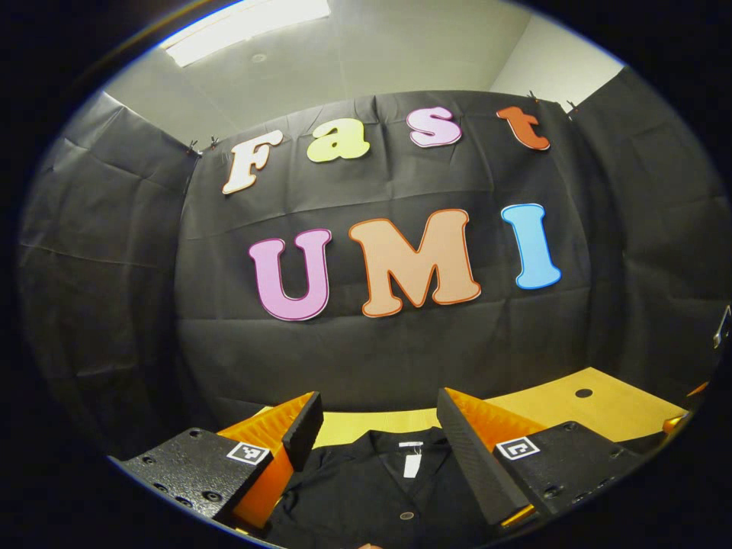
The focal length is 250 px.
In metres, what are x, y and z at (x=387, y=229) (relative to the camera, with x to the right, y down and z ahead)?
(0.059, -0.142, 0.653)

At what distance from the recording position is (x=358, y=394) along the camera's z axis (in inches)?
24.74

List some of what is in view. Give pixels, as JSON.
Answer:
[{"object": "white tag", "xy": [411, 463]}]

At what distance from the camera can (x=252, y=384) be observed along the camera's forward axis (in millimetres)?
676

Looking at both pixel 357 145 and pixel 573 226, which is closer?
pixel 573 226

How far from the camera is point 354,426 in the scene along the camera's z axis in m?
0.515

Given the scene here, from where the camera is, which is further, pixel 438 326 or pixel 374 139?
pixel 374 139

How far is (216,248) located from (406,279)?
692 mm

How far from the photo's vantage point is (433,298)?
2.017 feet

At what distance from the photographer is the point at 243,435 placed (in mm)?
77

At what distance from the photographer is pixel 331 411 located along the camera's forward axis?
2.096 ft

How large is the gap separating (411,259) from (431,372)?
35.9 centimetres

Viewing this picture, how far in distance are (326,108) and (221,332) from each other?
106.8 cm

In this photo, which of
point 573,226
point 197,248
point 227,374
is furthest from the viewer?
point 197,248

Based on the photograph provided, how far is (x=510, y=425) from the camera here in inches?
3.03

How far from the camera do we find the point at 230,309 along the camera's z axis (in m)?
0.726

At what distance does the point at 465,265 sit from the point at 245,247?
699 millimetres

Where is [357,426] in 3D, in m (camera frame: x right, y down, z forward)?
(-0.028, 0.451, 0.514)
